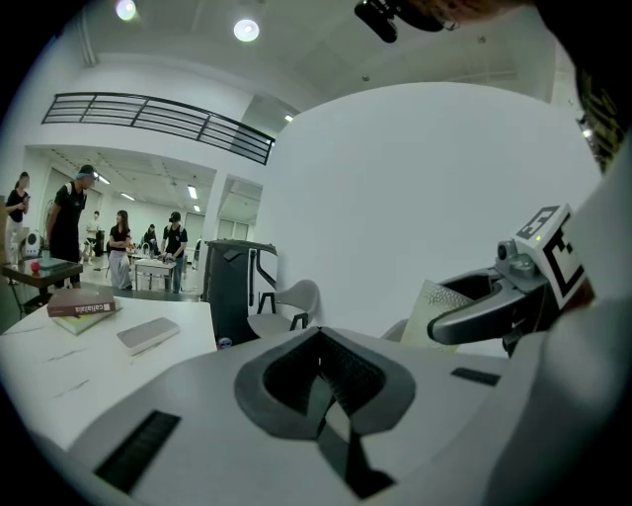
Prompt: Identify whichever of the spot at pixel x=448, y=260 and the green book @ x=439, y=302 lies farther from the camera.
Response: the spot at pixel x=448, y=260

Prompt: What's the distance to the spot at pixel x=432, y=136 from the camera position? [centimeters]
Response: 65.2 centimeters

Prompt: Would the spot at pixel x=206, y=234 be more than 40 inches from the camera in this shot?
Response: yes

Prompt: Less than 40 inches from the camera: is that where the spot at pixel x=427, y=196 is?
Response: yes

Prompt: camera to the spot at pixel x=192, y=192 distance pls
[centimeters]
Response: 311.0 centimeters

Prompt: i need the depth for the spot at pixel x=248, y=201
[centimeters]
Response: 421.8 centimeters

